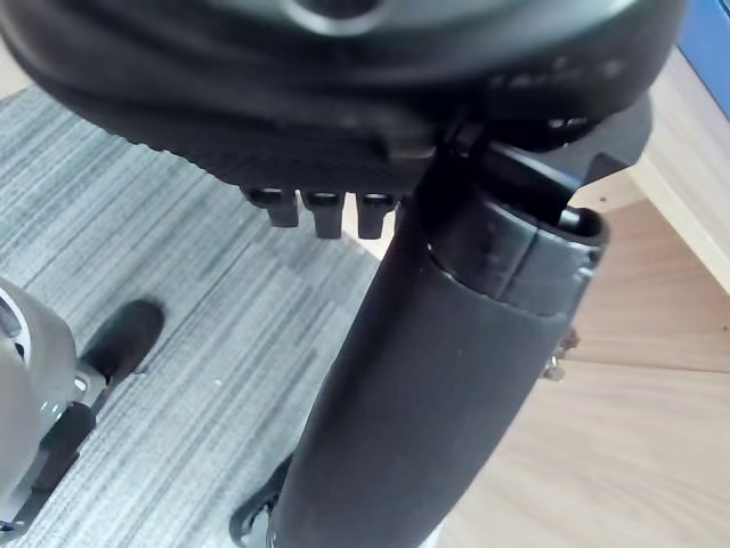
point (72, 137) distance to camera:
20.0 inches
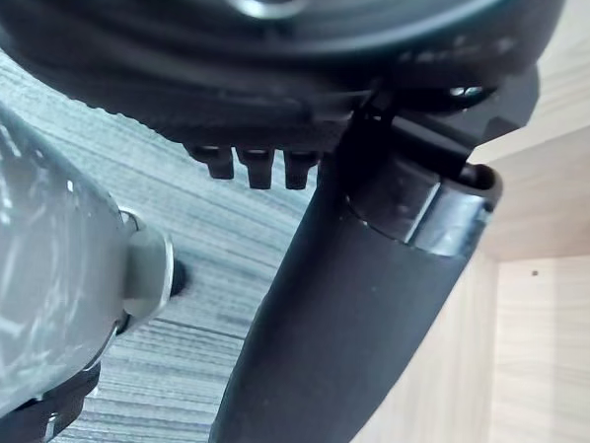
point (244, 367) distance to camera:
2.6 inches
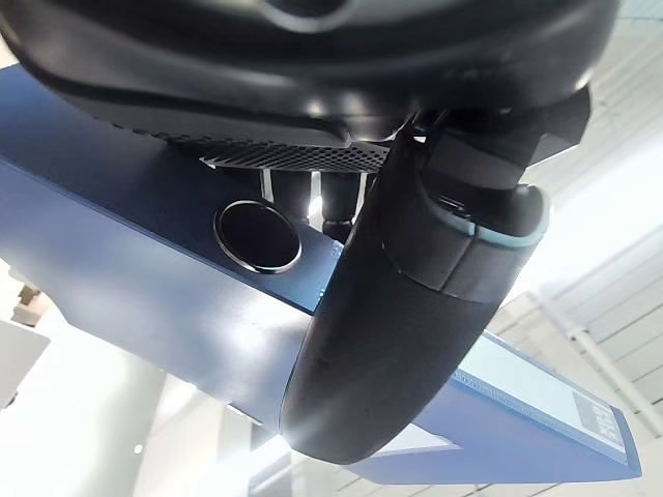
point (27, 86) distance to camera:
3.1 inches
